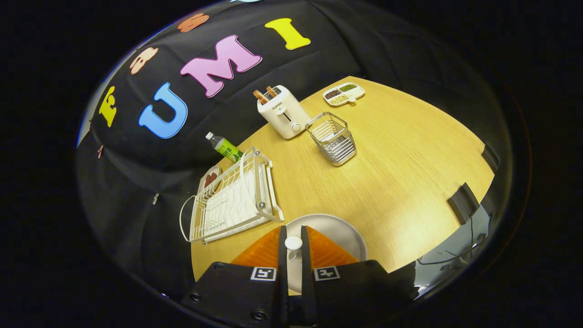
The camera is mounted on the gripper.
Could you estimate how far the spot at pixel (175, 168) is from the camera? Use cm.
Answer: About 79.0 centimetres from the camera.
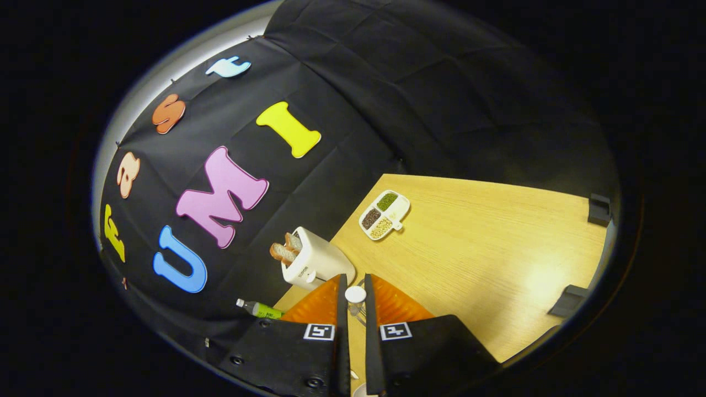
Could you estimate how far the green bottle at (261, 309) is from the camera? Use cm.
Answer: About 39.1 centimetres from the camera.
